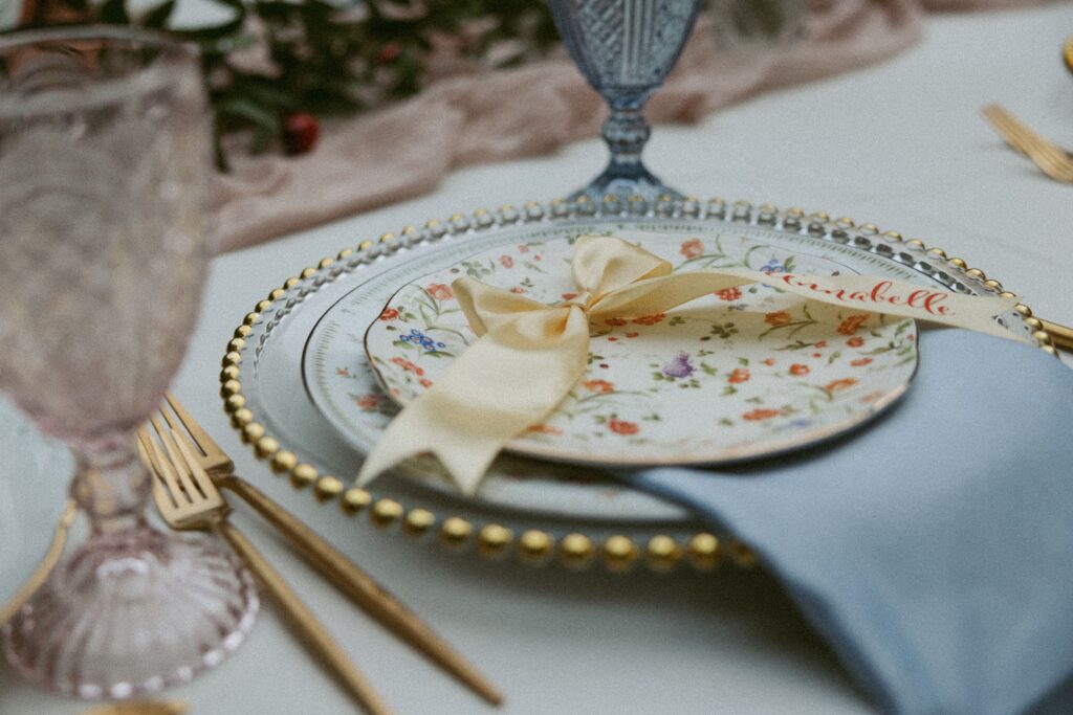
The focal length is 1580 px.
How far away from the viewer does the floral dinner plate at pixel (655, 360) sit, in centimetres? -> 63.6cm
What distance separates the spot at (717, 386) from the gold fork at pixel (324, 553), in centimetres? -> 16.3cm
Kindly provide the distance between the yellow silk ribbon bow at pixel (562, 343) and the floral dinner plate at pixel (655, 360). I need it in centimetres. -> 4.5cm
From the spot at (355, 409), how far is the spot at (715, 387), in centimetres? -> 13.8cm
